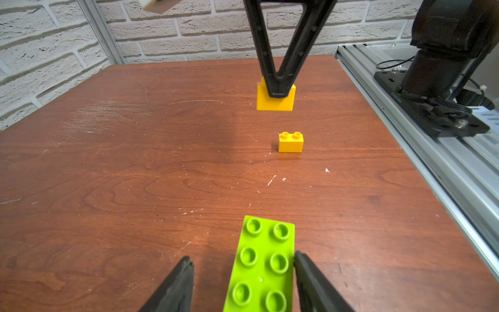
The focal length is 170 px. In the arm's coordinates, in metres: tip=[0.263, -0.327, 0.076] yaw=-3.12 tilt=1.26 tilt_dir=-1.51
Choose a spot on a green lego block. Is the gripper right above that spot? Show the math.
Green lego block: at (260, 284)
Where the gripper would land: (246, 261)
Error right in the picture ≈ 0.008 m
Error up in the picture ≈ -0.009 m
Picture right, in the arm's axes = (cos(yaw), sin(yaw)) = (cos(-3.12), sin(-3.12)) = (-1.000, -0.022)
Picture up, in the arm's axes = (-sin(yaw), cos(yaw)) = (0.022, -1.000)
Move = error right × picture right + error up × picture up = 0.008 × (-1.000, -0.022) + (-0.009) × (0.022, -1.000) = (-0.008, 0.009) m
Target = tip + move = (0.263, -0.327) + (-0.008, 0.009) = (0.255, -0.318) m
Distance to move = √((-0.008)² + 0.009²) = 0.012 m
Lined up (within 0.02 m)? 0.012 < 0.02, so yes
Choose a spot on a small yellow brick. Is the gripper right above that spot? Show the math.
Small yellow brick: at (290, 141)
Where the gripper would land: (246, 261)
Error right in the picture ≈ 0.053 m
Error up in the picture ≈ 0.147 m
Picture right, in the arm's axes = (cos(yaw), sin(yaw)) = (cos(-3.12), sin(-3.12)) = (-1.000, -0.022)
Picture up, in the arm's axes = (-sin(yaw), cos(yaw)) = (0.022, -1.000)
Move = error right × picture right + error up × picture up = 0.053 × (-1.000, -0.022) + 0.147 × (0.022, -1.000) = (-0.050, -0.148) m
Target = tip + move = (0.263, -0.327) + (-0.050, -0.148) = (0.213, -0.475) m
Distance to move = √((-0.050)² + (-0.148)²) = 0.156 m
Lined up (within 0.02 m)? 0.156 ≥ 0.02, so no
